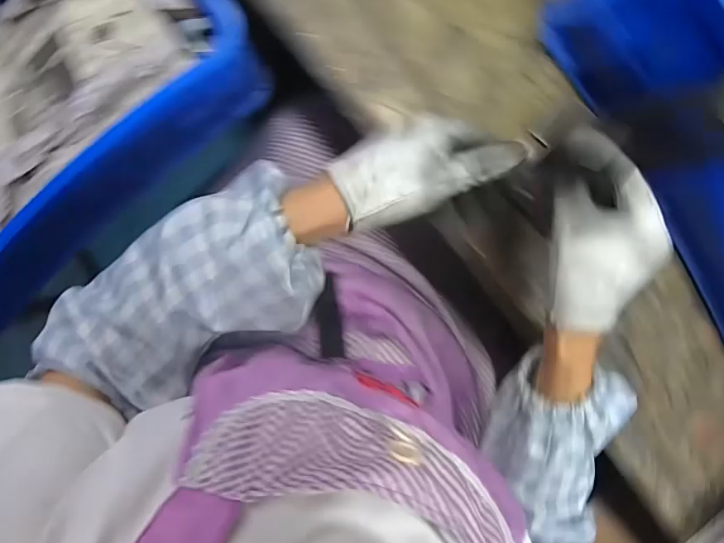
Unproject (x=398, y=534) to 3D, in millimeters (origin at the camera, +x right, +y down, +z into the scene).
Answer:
(15, 139, 245)

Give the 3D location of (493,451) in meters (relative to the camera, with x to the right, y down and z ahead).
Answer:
(0.100, 0.141, 0.372)

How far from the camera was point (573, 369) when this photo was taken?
0.304m

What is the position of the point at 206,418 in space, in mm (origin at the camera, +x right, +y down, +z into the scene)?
(-85, 77, 257)

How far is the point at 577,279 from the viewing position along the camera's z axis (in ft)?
0.885

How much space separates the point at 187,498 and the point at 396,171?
8.22 inches

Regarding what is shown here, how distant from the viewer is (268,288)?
0.978 feet

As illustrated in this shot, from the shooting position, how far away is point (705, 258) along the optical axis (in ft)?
1.241

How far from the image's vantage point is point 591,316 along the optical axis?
0.918ft

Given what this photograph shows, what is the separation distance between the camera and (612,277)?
26.2 cm

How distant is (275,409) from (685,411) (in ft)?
1.328

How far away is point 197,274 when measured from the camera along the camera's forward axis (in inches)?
12.22

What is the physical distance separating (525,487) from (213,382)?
25.1 cm

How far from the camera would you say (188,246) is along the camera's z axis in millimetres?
310

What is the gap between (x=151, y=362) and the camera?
0.313 meters

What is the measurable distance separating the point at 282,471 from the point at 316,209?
0.493 feet
